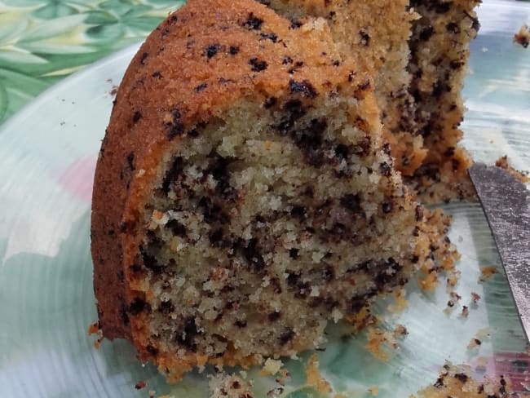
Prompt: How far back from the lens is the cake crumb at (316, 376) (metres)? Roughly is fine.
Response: That's 0.26 m.

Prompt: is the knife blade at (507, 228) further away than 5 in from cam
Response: yep

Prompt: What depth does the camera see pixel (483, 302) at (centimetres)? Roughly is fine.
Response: Pixel (483, 302) sits about 29 cm away.

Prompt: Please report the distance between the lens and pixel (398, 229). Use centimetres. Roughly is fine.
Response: Around 27 cm.

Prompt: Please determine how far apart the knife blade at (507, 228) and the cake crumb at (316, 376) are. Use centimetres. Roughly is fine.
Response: The distance is about 8 cm.

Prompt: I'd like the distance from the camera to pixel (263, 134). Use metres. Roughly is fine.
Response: Around 0.24 m.

